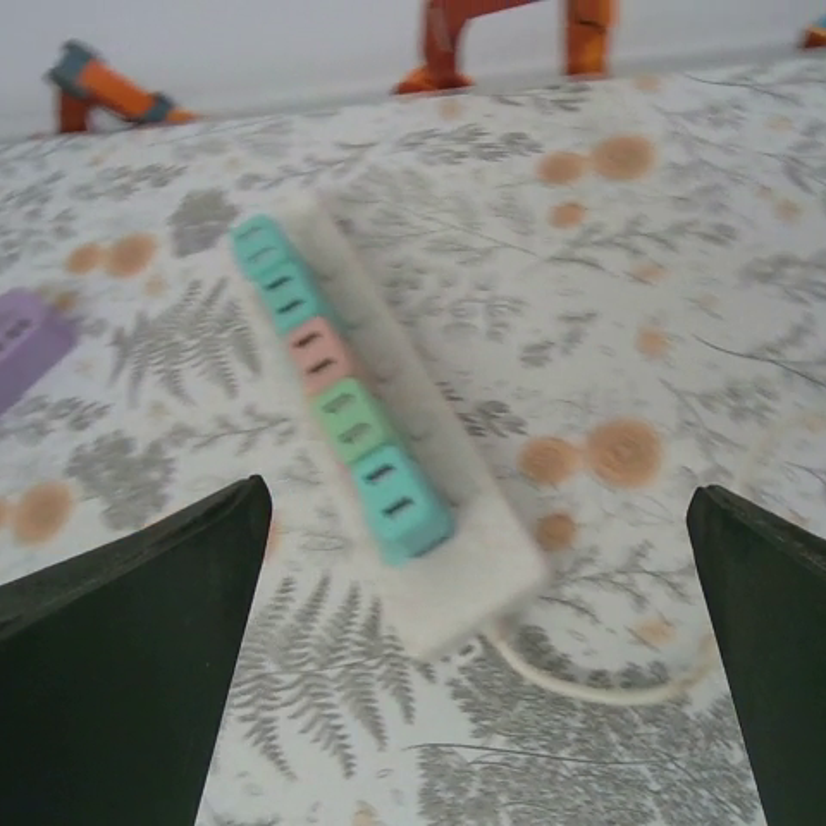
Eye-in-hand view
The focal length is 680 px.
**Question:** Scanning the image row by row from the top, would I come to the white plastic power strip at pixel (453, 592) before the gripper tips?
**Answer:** No.

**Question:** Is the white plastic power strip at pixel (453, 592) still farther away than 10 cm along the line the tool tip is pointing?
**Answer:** no

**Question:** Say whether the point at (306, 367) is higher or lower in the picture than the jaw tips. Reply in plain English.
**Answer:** The point at (306, 367) is higher in the picture.

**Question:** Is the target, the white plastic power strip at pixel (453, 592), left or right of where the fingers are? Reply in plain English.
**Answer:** Relative to the end effector, the white plastic power strip at pixel (453, 592) falls on the left.

